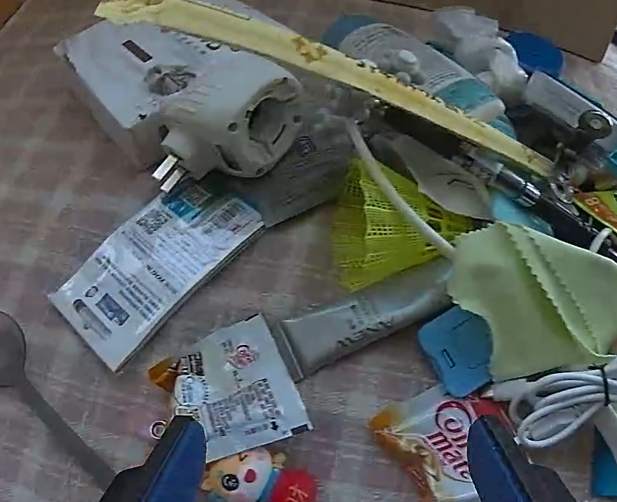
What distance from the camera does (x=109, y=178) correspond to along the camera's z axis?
0.251 metres

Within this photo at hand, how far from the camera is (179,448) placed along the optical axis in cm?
9.2

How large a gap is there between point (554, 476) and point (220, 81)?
207mm

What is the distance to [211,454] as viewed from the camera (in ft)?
0.532

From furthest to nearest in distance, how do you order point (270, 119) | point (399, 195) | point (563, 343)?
point (270, 119)
point (399, 195)
point (563, 343)

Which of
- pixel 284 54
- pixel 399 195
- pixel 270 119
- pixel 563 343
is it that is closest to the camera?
pixel 284 54

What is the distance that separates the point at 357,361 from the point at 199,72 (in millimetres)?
175

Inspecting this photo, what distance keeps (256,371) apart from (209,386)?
0.068ft

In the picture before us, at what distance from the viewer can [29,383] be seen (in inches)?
7.36

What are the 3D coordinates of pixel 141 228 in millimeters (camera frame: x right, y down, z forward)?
(-84, -13, 226)

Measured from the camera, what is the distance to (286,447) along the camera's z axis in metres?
0.182

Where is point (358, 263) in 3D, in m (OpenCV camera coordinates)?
(0.024, 0.006, 0.225)

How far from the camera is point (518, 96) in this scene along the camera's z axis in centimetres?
24.9

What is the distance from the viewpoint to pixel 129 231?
0.225 m

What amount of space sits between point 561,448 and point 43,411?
0.240 m

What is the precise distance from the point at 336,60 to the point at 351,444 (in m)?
0.151

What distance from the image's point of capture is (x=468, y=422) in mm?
186

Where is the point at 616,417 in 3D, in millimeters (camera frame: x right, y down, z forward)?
(136, 71, 166)

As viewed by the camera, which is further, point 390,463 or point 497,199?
point 497,199

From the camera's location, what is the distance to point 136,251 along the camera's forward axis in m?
0.218

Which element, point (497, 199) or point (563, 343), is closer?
point (563, 343)

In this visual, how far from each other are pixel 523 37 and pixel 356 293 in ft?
0.815

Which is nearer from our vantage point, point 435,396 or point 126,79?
point 435,396
